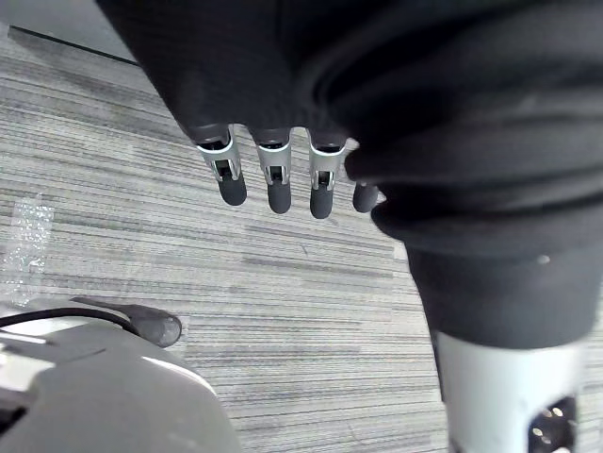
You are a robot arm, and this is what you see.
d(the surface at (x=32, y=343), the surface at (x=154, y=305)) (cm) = 41.7
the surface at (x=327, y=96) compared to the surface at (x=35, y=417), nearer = surface at (x=327, y=96)
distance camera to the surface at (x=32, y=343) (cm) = 14.0
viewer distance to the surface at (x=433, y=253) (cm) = 6.9
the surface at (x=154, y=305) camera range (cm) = 52.3
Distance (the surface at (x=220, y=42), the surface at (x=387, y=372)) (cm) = 77.5
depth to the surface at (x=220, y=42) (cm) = 6.6
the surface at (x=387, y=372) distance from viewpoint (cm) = 70.7
